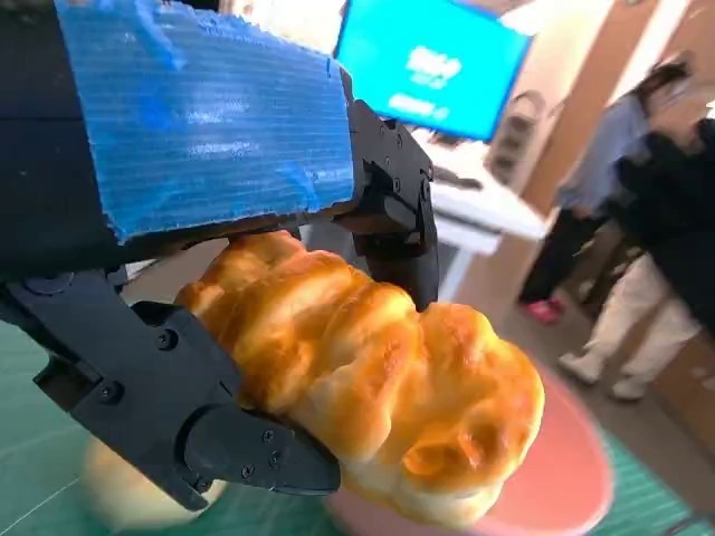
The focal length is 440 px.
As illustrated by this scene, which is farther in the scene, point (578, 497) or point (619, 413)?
point (619, 413)

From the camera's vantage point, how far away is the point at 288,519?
260 mm

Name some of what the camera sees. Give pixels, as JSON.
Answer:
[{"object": "bread", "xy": [369, 381]}]

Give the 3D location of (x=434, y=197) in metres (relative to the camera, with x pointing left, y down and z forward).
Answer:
(-0.194, -0.183, 1.091)

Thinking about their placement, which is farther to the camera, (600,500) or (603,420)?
(603,420)

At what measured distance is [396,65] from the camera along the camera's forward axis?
1.042 meters

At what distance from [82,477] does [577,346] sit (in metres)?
2.206

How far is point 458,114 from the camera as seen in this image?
3.842ft

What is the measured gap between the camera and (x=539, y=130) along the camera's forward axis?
3.235 metres

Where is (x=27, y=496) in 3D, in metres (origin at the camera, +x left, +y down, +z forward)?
(0.172, 0.118, 0.227)

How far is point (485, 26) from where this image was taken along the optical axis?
1067mm

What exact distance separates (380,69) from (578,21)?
2.671 m

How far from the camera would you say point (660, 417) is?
175.0 centimetres

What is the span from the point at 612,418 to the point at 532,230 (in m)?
1.000

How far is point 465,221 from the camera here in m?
1.138

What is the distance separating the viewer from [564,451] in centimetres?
28.4

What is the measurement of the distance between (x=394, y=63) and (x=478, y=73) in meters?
0.246

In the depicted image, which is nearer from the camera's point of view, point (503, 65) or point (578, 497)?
point (578, 497)
